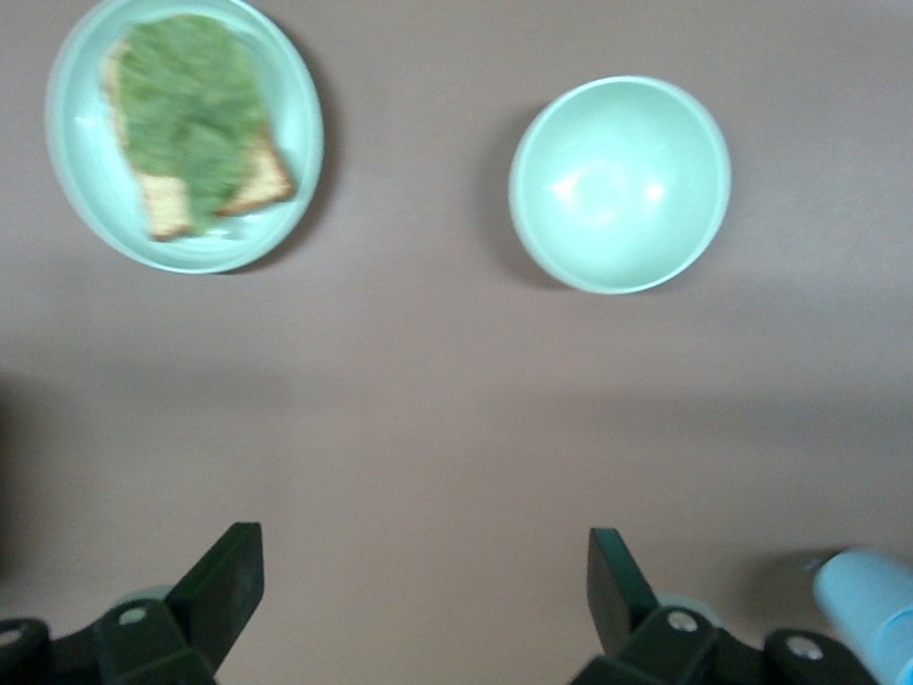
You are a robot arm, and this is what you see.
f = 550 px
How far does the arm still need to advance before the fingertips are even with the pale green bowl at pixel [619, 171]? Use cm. Still 24.7 cm.
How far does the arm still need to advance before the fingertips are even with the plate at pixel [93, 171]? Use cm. Still 26.8 cm.
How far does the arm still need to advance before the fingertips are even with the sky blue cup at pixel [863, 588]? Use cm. Still 22.4 cm.
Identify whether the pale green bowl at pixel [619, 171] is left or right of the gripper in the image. Right, judging by the image.
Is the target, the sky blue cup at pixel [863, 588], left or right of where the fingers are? right
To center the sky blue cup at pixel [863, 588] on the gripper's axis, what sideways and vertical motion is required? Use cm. Go 30.2 cm to the right and 13.2 cm down.
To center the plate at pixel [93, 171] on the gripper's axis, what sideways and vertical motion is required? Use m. To center the plate at pixel [93, 171] on the tool axis, the gripper moves 0.269 m to the left and 0.174 m up.
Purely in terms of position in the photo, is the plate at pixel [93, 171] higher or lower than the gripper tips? In the photo, the plate at pixel [93, 171] appears higher than the gripper tips.
